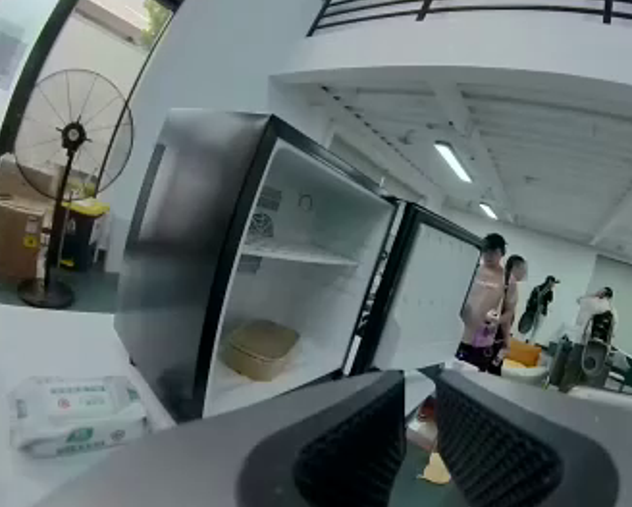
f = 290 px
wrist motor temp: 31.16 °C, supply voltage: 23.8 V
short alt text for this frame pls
Gripper view of an open mini fridge in a workspace
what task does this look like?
probably putting in or taking out something from a small fridge
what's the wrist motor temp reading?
31.16 °C
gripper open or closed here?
It's at least partly open, with a gap between the two fingers.
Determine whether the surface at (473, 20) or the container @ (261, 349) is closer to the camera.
The container @ (261, 349).
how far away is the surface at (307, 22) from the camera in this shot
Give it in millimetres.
2969 millimeters.
